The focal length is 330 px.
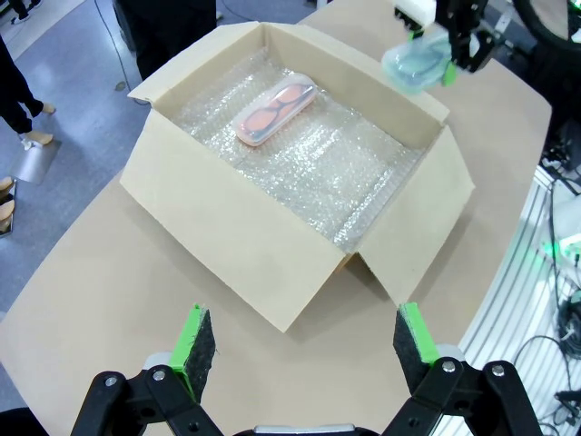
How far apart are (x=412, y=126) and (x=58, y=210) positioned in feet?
5.446

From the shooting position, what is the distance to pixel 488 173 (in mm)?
525

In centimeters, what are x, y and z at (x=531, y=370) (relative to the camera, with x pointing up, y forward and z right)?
(-32.3, 53.2, 53.0)

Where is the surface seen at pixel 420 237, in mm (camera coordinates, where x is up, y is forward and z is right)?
(-19, 413, 173)

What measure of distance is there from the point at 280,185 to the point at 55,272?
1.306ft

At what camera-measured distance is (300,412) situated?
0.390m

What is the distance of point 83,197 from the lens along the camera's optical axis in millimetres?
1429

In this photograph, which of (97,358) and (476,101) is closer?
(97,358)

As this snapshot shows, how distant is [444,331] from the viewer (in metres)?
0.430

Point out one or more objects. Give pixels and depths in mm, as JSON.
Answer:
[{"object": "open box", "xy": [237, 245], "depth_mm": 406}, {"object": "pink case", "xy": [276, 110], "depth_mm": 516}, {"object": "mint case", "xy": [413, 64], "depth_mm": 335}]

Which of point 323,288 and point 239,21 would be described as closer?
point 323,288

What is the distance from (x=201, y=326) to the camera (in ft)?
0.388

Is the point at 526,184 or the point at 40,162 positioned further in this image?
the point at 40,162

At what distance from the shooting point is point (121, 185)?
0.496 metres

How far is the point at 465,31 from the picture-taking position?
10.69 inches

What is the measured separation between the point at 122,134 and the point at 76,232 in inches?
52.04

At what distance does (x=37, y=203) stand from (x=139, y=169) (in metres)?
1.486

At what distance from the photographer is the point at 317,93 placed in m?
0.553
